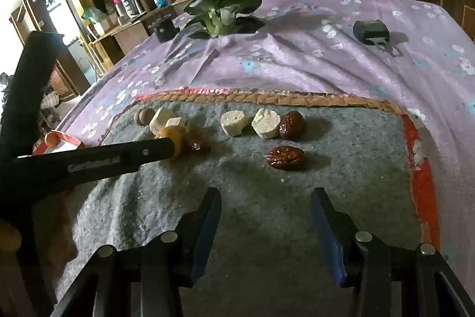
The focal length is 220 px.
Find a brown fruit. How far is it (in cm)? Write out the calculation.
Position in the image: (285, 158)
Opposite edges: (266, 157), (305, 157)
Span in pixels = 305 − 266 = 39 px
Physical span ≈ 3.1 cm
Distance from the camera = focal length × physical span ÷ span in pixels = 220 × 3.1 ÷ 39 = 17.5 cm
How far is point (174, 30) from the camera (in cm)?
52.7
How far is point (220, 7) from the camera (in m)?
0.361
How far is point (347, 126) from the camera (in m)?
0.189
